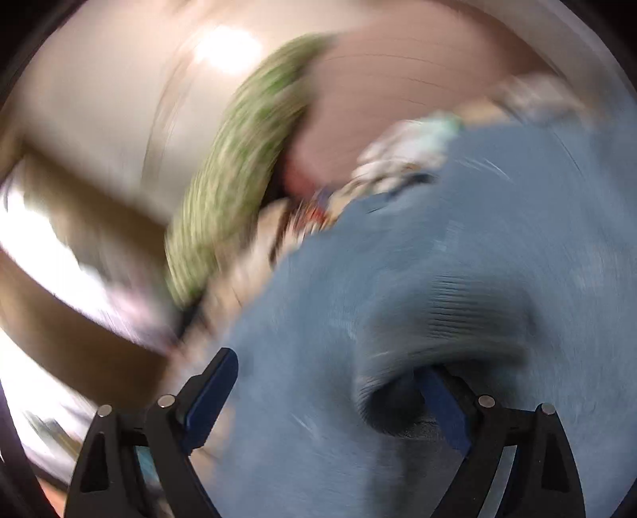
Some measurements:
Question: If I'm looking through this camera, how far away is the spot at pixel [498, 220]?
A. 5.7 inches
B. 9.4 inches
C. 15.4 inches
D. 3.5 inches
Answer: A

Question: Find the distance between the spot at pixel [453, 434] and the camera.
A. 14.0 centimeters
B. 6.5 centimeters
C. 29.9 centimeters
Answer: B

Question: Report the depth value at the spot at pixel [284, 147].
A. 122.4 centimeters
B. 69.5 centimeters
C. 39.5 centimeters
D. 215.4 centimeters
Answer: C

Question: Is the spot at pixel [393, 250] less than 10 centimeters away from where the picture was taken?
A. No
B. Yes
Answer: A

